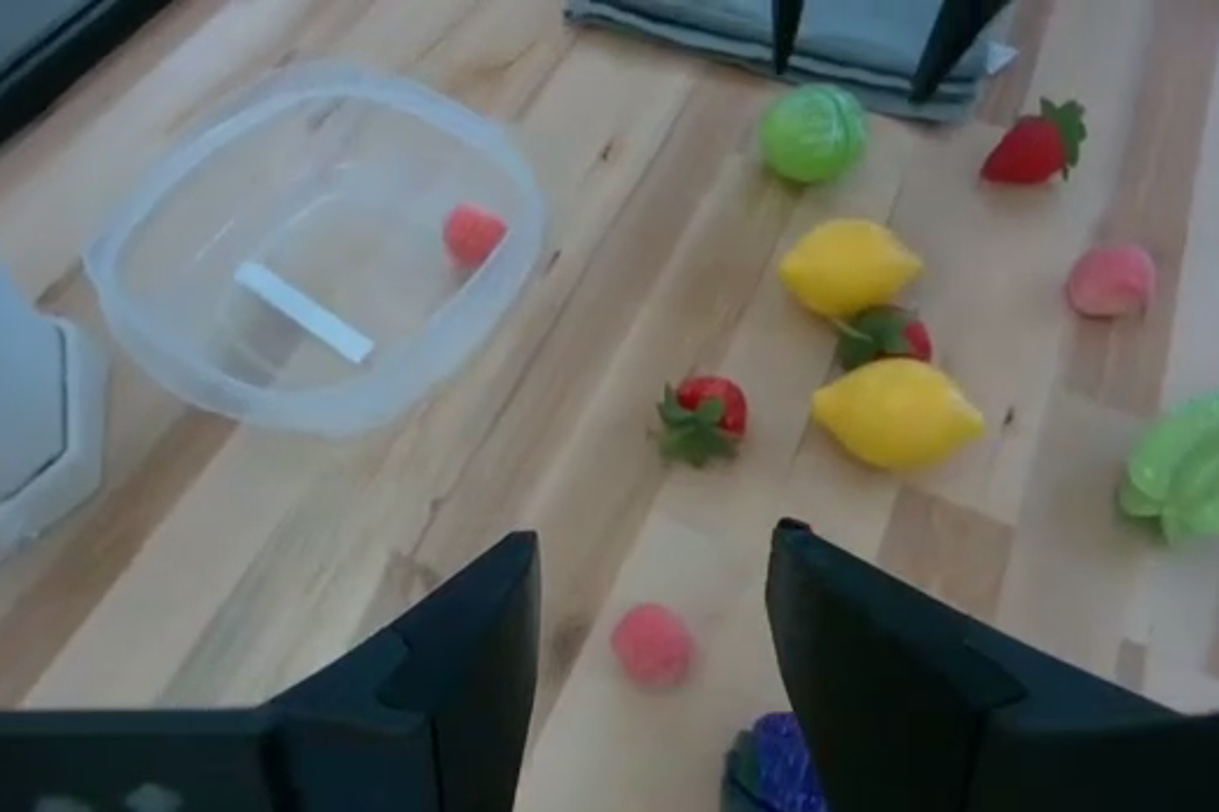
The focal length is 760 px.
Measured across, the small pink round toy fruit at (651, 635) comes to 2.6 centimetres.
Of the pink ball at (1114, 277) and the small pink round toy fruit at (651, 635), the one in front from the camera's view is the small pink round toy fruit.
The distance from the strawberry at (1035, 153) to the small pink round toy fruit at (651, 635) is 30.2 centimetres.
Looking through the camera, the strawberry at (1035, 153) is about 36.5 centimetres away.
